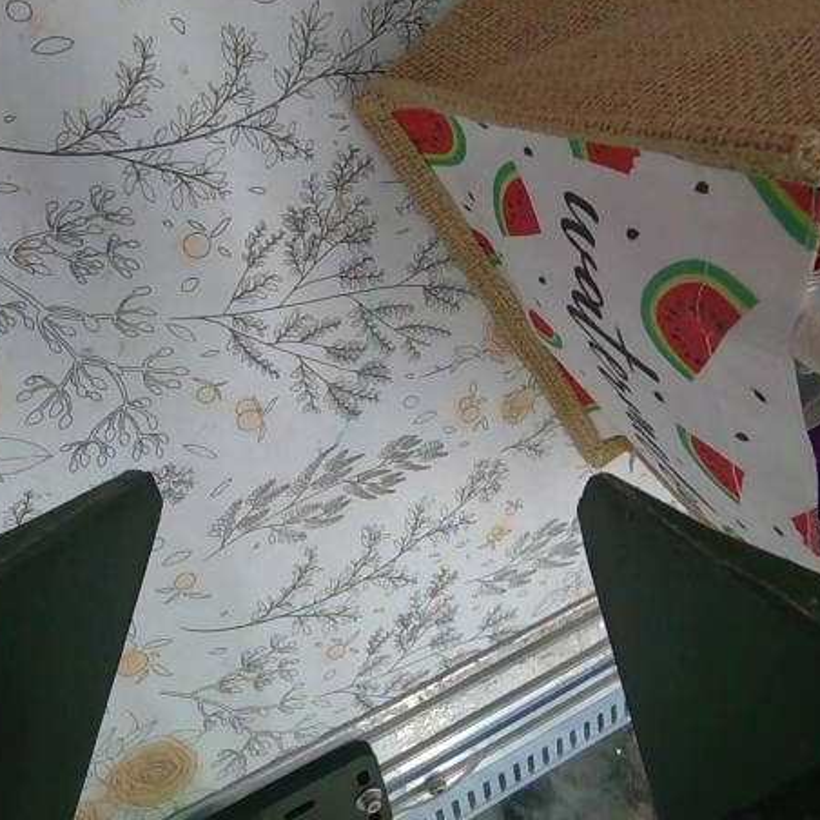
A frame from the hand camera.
**Question:** gripper pushed 6 cm where it points... still short of the bag located at column 670, row 42? Yes or no?
**Answer:** Yes.

**Question:** am i left of the bag located at column 670, row 42
Yes or no?
**Answer:** Yes.

